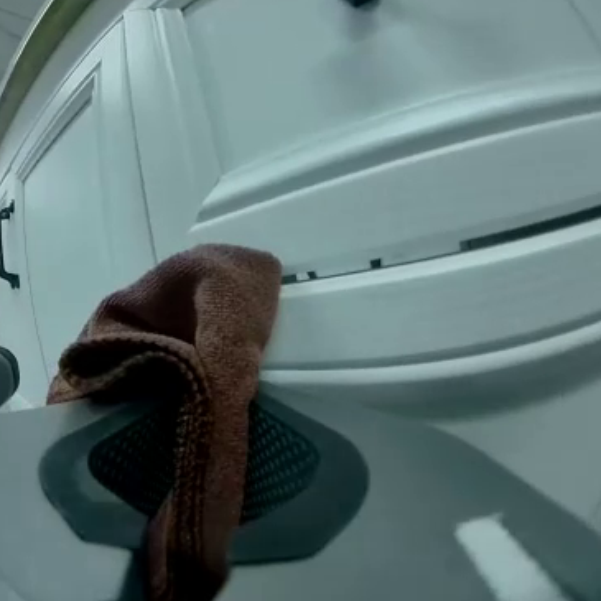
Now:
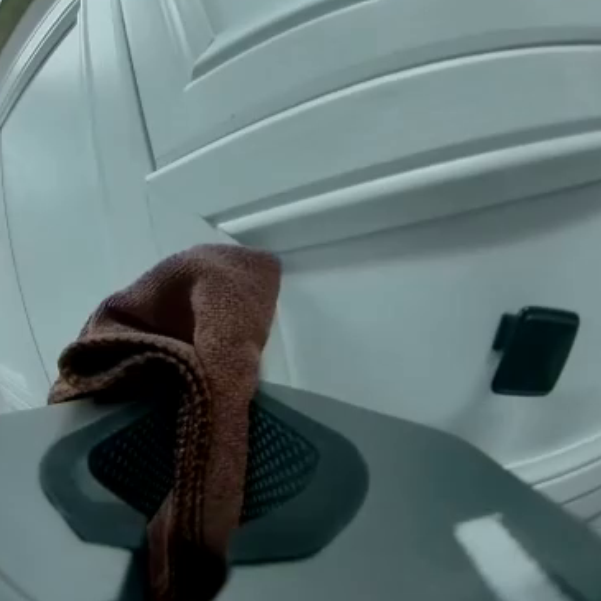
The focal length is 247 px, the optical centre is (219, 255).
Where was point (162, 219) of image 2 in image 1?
hidden
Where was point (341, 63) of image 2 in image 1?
[342, 240]
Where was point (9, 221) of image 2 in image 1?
[30, 276]
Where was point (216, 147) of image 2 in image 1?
hidden
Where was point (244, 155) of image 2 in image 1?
hidden
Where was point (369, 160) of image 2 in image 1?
[350, 348]
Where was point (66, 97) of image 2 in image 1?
[82, 183]
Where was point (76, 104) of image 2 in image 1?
[91, 195]
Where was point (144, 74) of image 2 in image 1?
[153, 194]
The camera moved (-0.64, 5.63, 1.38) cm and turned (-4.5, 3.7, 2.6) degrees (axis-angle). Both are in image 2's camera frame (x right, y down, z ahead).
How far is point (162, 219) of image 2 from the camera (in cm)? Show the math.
In image 1: hidden, so can't triangulate
Estimated depth ≈ 11.6 cm
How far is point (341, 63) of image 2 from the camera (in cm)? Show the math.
In image 1: (342, 240)
Lens distortion: too large to triangulate
Estimated depth ≈ 7.2 cm
